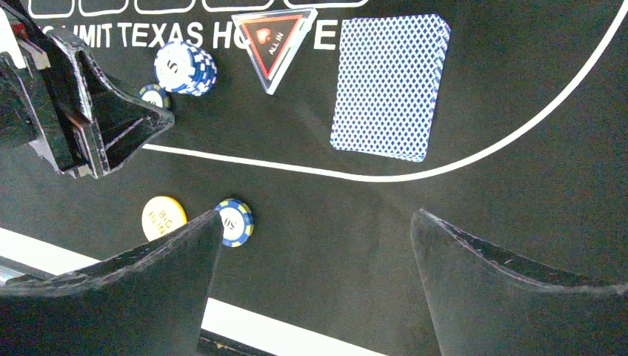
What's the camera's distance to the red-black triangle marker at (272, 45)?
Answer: around 24.8 centimeters
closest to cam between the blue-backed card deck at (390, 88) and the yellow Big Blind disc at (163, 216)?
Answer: the blue-backed card deck
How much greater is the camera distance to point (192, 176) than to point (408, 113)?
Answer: around 8.6 centimeters
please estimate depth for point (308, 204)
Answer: around 25.6 centimeters
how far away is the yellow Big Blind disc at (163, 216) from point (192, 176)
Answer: around 5.0 centimeters
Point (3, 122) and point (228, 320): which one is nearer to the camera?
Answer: point (3, 122)
